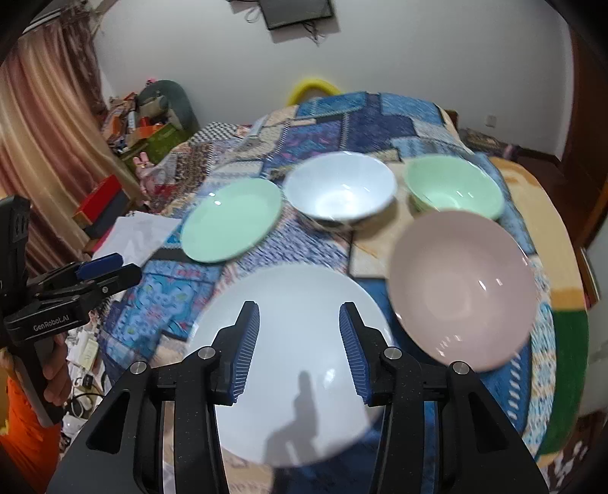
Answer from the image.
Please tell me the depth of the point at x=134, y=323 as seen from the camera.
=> 0.293 meters
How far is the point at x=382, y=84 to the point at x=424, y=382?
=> 1.600 meters
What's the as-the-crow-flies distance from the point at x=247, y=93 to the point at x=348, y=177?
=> 1.448 meters
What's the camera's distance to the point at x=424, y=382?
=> 0.063 meters
